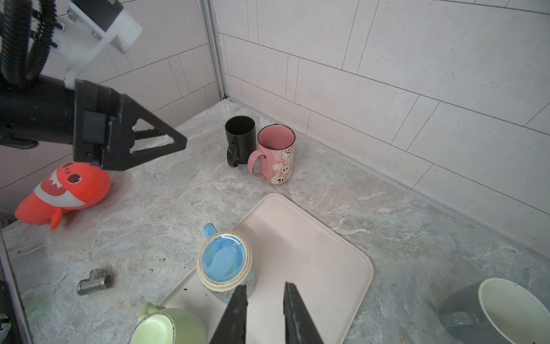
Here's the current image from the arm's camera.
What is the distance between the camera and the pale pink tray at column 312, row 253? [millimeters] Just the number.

399

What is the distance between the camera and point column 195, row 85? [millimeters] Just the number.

718

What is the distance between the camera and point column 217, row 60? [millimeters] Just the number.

713

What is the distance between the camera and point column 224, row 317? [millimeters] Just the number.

72

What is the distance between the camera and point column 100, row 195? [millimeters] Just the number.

462

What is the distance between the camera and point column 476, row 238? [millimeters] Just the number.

414

